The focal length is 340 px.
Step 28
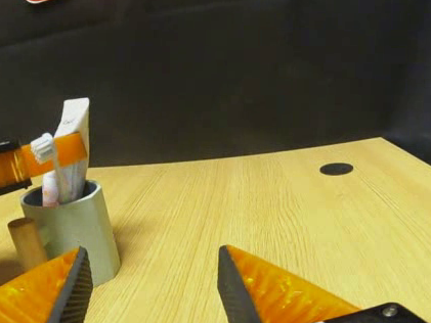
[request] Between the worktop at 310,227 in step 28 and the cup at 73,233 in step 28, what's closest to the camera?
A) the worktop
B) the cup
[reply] B
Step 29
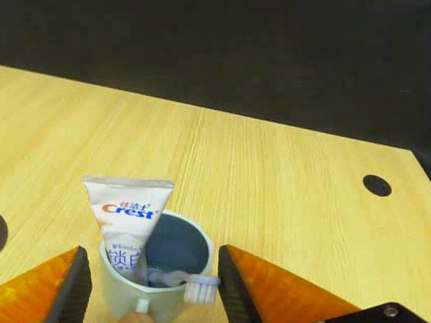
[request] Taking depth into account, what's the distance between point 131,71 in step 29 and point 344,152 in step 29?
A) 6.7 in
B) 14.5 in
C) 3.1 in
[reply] B
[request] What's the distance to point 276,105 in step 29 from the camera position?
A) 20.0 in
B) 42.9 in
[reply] A
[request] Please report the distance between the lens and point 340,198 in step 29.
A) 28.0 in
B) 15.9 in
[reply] B
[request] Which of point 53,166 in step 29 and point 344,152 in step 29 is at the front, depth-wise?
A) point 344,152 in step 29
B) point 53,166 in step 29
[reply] B
